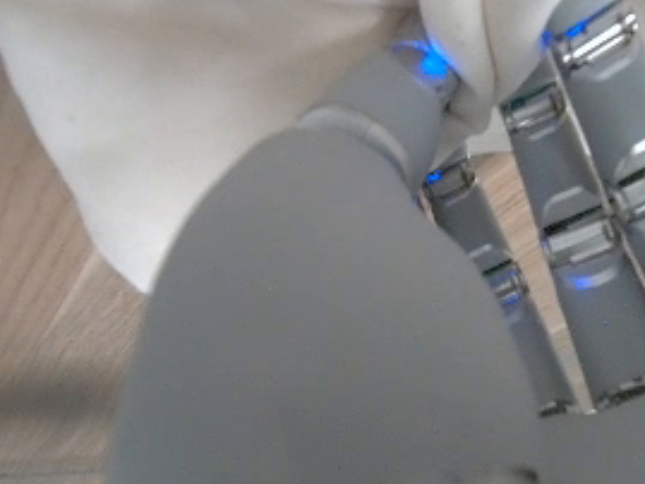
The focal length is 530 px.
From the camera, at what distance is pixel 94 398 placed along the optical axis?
28.5 cm

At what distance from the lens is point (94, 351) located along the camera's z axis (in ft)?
0.79

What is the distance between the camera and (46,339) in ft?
0.74

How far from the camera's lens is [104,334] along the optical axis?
8.99 inches

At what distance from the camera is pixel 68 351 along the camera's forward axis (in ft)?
0.78

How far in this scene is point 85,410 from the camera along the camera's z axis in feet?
0.97
